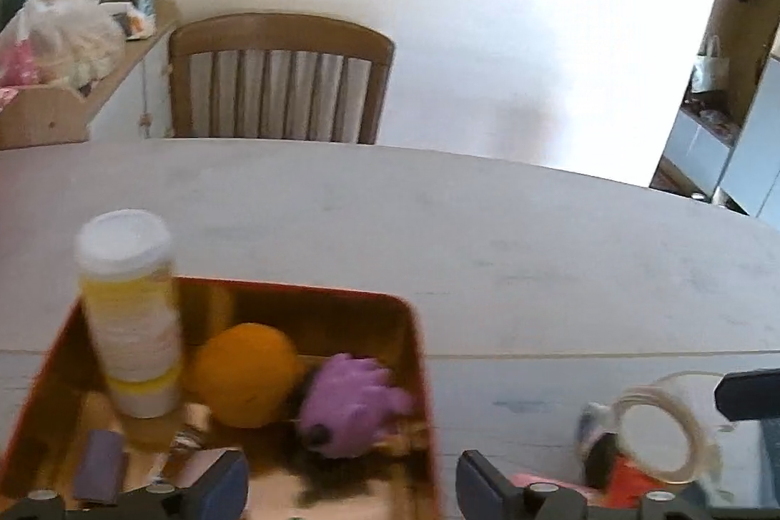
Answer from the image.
If I'm looking into the lens and want the white-and-yellow bottle at pixel (131,322) moved next to the tape roll, do I move it to my right or left?
Answer: Left.
Does a tool sliding straight from the purple block at pixel (101,465) to the purple spiky toy move toward the image's right edge?
Answer: Yes.
If the arm picks up the purple block at pixel (101,465) and sets it down on the tape roll, is its sideways motion in the image leftward?
Answer: No.
Would the white-and-yellow bottle at pixel (131,322) have to move rightward in the picture to reach its centre?
Answer: Yes.
